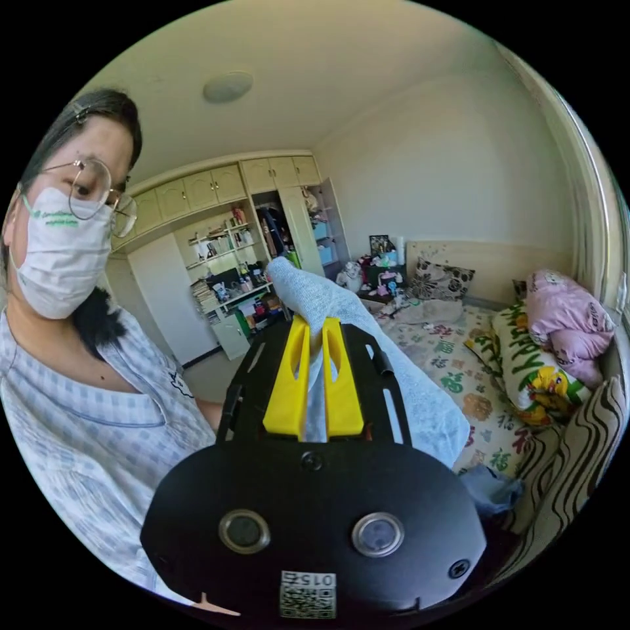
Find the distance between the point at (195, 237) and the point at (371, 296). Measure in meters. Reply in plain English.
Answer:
Between the point at (195, 237) and the point at (371, 296), the distance is 2.90 m.
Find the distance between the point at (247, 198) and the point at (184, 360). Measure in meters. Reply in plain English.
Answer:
Between the point at (247, 198) and the point at (184, 360), the distance is 3.05 m.
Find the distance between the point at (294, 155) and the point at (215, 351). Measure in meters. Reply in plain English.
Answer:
Between the point at (294, 155) and the point at (215, 351), the distance is 3.84 m.
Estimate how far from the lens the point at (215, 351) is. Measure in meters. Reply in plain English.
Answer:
The photo places the point at (215, 351) at a depth of 3.34 m.
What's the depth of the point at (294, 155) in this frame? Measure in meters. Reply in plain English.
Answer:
From the viewpoint of this photo, the point at (294, 155) is 2.32 m away.
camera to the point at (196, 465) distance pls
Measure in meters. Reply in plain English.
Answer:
Measured from the camera, the point at (196, 465) is 0.04 m away.
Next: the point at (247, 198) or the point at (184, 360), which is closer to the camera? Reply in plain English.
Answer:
In the depth comparison of the point at (247, 198) and the point at (184, 360), the closer one is the point at (247, 198).
